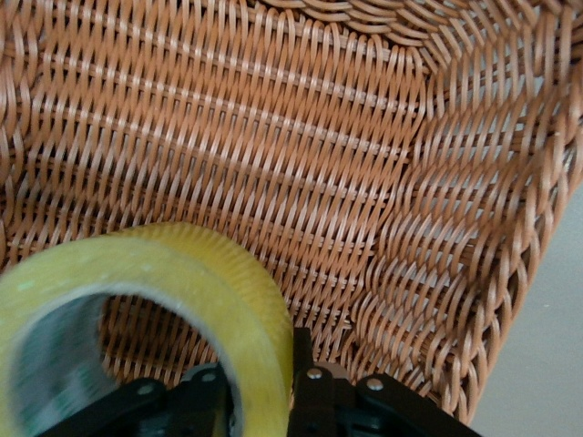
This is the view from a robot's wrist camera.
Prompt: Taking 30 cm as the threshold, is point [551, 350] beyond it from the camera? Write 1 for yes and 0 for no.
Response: 0

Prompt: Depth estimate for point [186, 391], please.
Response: 11.1 cm

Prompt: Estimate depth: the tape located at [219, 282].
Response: 10.6 cm

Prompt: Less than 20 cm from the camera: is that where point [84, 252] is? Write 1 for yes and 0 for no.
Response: 1

